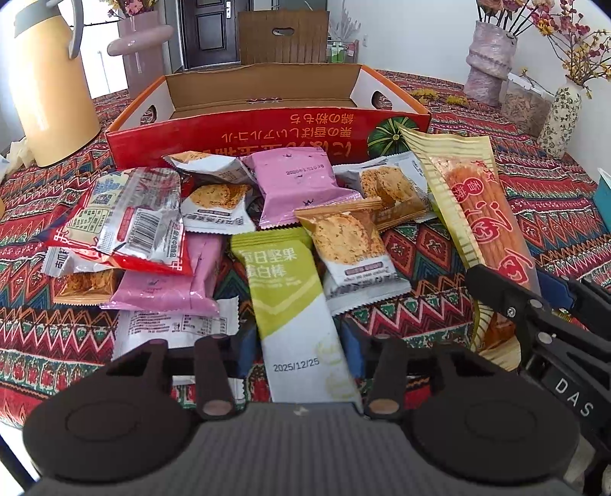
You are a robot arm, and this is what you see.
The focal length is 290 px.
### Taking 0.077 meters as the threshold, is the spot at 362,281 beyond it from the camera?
yes

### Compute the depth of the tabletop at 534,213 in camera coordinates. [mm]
~259 millimeters

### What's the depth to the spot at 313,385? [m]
~0.123 meters

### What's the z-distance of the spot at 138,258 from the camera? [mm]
~141 millimeters

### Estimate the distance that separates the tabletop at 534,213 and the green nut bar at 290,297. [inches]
~12.5 inches

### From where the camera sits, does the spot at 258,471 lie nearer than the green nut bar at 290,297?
yes

